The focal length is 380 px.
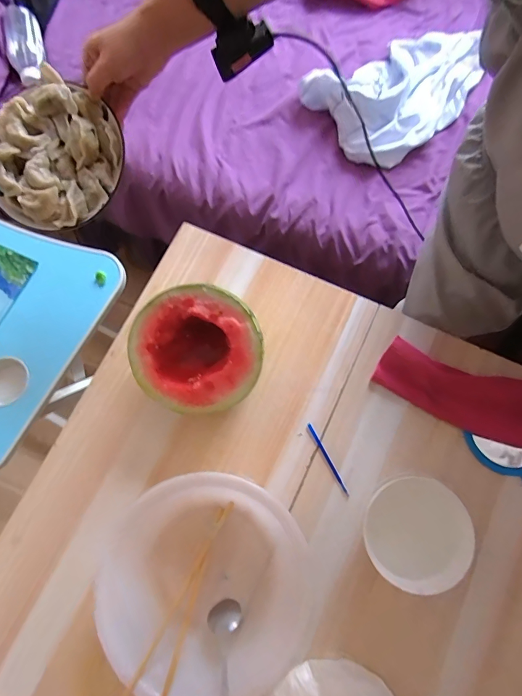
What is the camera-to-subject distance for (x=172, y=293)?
45.8 cm

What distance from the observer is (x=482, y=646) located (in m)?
0.480

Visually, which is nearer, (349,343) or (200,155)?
(349,343)

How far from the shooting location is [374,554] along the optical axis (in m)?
0.451

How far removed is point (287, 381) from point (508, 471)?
32.4 centimetres

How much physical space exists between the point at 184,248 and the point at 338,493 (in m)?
0.442

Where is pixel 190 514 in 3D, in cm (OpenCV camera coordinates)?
(-9.7, 22.9, 52.3)

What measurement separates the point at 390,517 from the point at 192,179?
0.659 m

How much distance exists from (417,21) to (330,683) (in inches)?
46.22

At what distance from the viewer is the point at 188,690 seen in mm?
414

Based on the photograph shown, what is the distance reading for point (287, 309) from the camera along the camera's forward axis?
589 millimetres

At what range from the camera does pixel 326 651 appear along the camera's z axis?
1.558ft

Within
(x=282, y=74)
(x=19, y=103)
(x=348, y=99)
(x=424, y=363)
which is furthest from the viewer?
(x=282, y=74)

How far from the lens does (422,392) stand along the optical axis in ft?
1.822

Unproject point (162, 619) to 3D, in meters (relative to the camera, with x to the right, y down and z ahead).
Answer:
(-0.115, 0.318, 0.447)

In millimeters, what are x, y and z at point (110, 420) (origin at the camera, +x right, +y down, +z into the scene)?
(-221, 106, 557)

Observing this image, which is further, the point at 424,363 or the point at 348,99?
the point at 348,99

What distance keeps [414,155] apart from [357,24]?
329 millimetres

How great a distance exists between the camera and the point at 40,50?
0.779 meters

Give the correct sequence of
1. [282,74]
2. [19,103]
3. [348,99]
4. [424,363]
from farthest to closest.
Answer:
[282,74] → [348,99] → [424,363] → [19,103]

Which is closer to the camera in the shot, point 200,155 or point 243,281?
point 243,281

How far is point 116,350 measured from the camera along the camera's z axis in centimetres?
58.6

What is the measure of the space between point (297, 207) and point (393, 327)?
29.5cm
